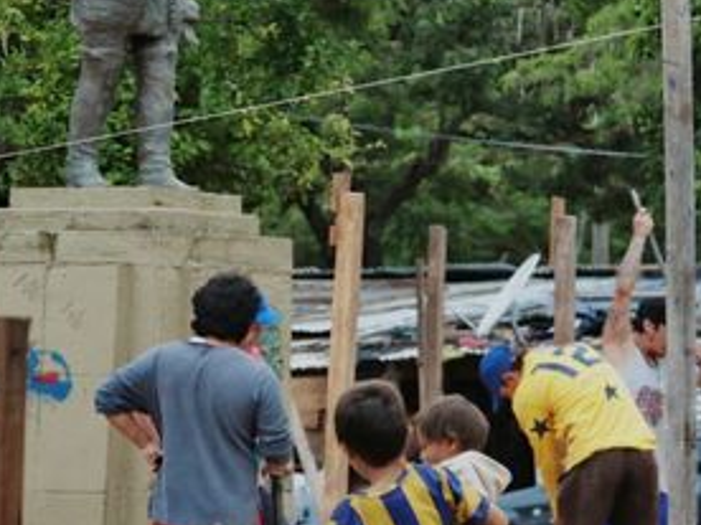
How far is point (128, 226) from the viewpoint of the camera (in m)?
15.0

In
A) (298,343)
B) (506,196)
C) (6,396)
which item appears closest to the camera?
(6,396)

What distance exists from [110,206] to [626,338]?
2.54 meters

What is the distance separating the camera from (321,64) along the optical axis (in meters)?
28.2

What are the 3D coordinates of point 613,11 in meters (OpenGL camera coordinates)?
(2.78, 2.66, -33.24)

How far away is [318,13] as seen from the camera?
31572mm

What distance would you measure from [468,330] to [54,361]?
14009 millimetres

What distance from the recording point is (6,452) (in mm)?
5863

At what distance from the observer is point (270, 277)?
15.6 m

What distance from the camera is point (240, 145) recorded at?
27.2 metres

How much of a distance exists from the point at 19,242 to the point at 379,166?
23.5m

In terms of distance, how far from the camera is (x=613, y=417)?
13636 mm

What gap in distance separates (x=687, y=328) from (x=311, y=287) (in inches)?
907

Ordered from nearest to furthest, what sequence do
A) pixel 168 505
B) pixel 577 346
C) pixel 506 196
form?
pixel 168 505
pixel 577 346
pixel 506 196

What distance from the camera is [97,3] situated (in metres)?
15.3

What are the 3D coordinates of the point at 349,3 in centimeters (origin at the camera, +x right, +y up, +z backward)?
(-1, 261, -3181)

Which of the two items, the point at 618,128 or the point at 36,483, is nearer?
the point at 36,483

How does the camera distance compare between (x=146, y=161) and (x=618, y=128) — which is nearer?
(x=146, y=161)

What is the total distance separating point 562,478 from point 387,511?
5.28 m

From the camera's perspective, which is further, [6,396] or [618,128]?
[618,128]

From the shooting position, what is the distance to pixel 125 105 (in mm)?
26162

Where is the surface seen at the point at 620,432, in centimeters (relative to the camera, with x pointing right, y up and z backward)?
(117, -74, -1361)

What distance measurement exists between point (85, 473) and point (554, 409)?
2.55m
